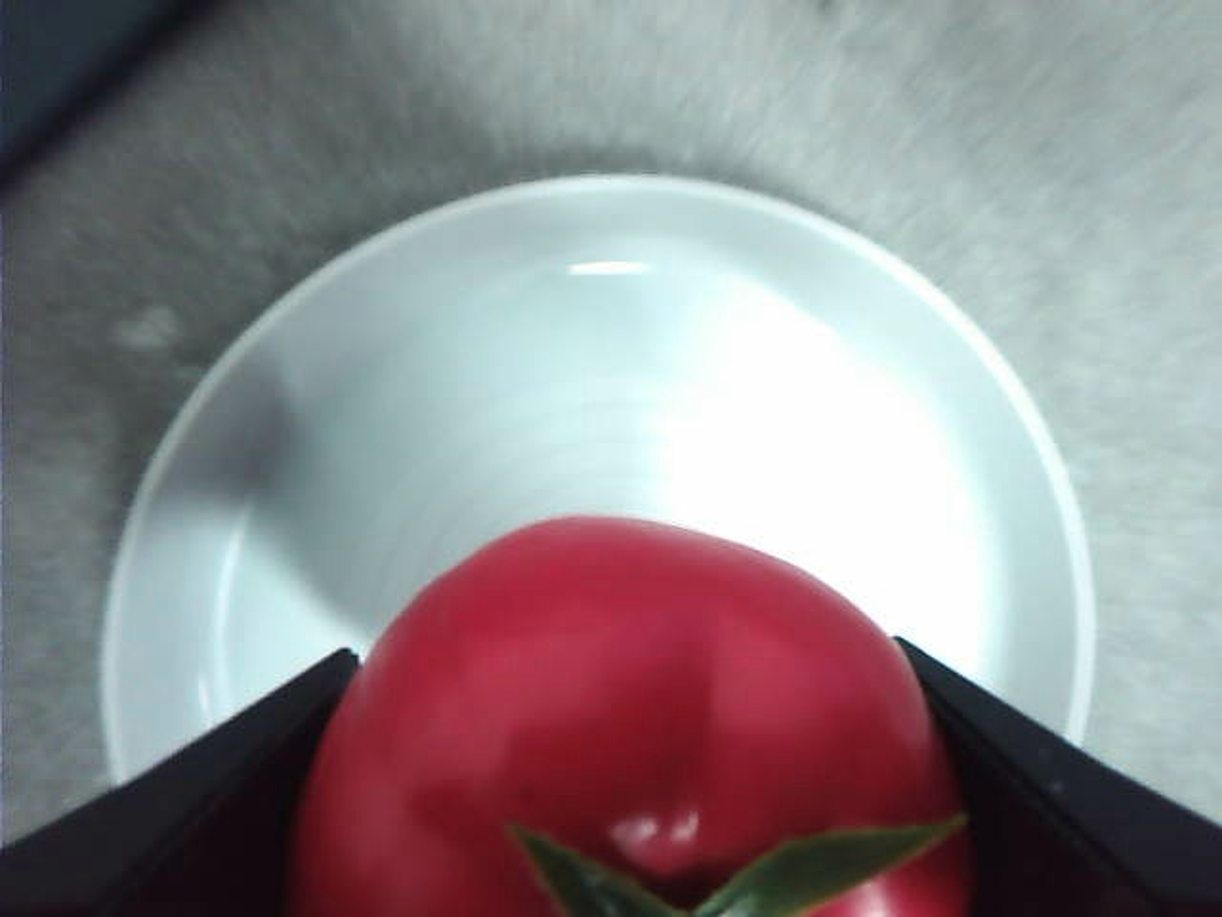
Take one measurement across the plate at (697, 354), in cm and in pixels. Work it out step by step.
Physical span ≈ 17.0 cm
Opposite edges: (140, 488), (1054, 447)
Span in the image = √((1054 − 140)² + (488 − 447)²) = 915 px
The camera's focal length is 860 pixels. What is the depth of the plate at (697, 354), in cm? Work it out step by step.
Distance from the camera = focal length × physical span / span in the image = 860 × 17.0 / 915 = 16.0 cm
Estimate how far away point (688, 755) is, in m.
0.07
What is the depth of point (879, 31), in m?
0.17
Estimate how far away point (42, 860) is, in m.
0.07
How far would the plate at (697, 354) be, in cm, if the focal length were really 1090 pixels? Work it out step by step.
Distance from the camera = focal length × physical span / span in the image = 1090 × 17.0 / 915 = 20.3 cm
